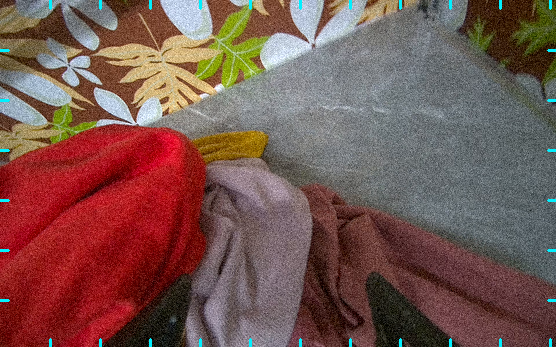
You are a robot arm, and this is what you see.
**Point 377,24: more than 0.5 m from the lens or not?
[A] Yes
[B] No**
[B]

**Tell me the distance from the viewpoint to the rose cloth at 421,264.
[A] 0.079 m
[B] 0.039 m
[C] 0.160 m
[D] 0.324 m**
[C]

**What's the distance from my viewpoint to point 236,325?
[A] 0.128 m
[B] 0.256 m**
[A]

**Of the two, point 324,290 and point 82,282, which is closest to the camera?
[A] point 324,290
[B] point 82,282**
[B]

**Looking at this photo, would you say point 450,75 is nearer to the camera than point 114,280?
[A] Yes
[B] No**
[B]

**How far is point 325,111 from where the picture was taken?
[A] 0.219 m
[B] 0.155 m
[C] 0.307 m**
[C]

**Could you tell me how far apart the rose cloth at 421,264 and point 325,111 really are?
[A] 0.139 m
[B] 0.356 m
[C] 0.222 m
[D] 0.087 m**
[C]

